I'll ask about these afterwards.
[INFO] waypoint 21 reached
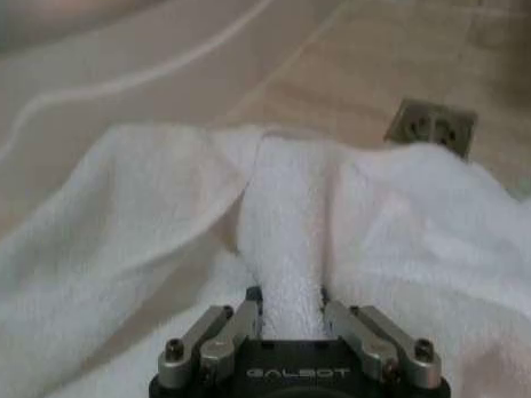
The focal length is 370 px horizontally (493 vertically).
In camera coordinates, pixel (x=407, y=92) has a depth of 0.651 meters.
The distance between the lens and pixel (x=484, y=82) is 0.647 meters.
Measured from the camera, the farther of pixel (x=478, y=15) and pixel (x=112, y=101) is pixel (x=478, y=15).
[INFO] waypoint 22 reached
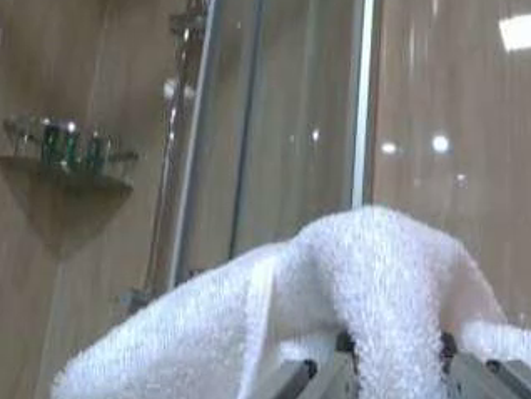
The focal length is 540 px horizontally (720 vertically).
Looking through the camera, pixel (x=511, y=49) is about 1.072 meters away.
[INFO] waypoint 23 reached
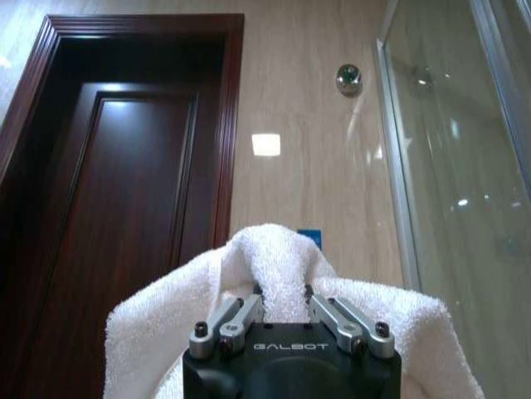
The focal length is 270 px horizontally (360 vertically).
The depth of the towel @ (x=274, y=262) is 0.200 meters.
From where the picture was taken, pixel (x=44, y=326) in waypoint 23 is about 0.900 meters away.
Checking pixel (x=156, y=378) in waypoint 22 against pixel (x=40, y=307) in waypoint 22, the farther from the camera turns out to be pixel (x=40, y=307) in waypoint 22.
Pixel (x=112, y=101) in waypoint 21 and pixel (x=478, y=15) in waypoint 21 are 0.737 meters apart.
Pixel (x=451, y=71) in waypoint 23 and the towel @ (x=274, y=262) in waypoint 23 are 0.832 meters apart.
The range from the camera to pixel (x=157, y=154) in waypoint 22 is 1.541 meters.
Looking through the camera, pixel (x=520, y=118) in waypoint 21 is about 0.570 meters away.
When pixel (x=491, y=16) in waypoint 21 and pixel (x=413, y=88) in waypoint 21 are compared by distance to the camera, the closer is pixel (x=413, y=88) in waypoint 21.
